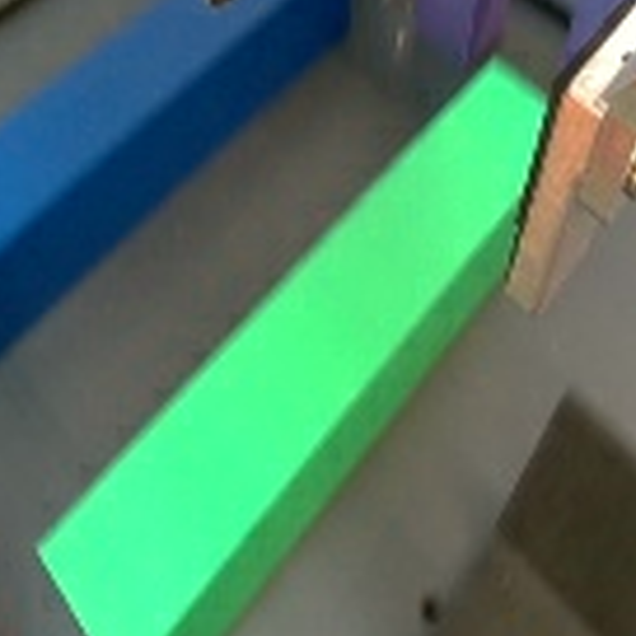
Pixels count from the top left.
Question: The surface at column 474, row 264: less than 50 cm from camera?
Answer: yes

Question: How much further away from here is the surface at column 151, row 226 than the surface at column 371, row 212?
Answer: about 4.5 cm

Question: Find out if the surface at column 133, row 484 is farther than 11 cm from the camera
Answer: yes

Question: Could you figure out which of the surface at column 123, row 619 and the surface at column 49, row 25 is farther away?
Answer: the surface at column 49, row 25

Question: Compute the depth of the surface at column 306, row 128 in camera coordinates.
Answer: about 30.8 cm

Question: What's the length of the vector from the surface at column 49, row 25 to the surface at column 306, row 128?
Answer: about 13.0 cm

